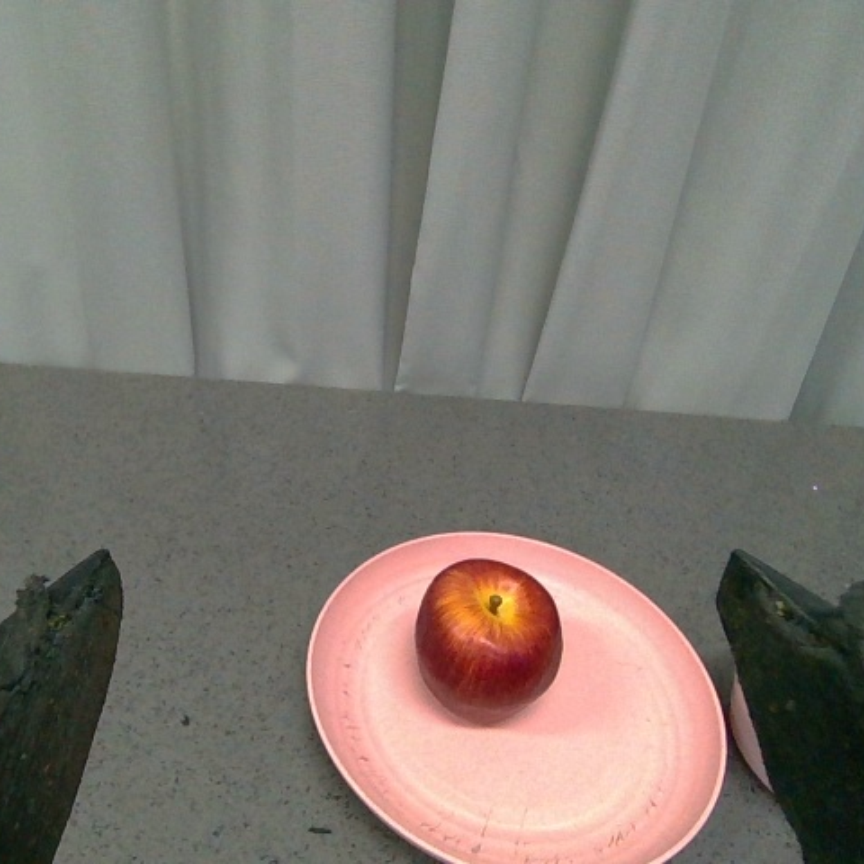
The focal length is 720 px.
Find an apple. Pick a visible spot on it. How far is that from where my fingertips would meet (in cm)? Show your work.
Where the fingertips would meet: pixel (418, 572), depth ≈ 10.2 cm
Apple: pixel (488, 634), depth ≈ 36.3 cm
Ahead = object depth − fingertip depth = 36.3 − 10.2 = 26.1 cm
Right of the fingertips ≈ 6.2 cm
Down from the fingertips ≈ 7.9 cm
Straight-line distance = √(ahead² + right² + down²) = √(26.1² + 6.2² + 7.9²) = 28.0 cm
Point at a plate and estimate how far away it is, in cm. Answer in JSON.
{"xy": [605, 773], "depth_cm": 37.4}
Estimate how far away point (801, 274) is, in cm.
63.2
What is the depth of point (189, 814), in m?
0.35
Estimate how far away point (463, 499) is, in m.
0.58
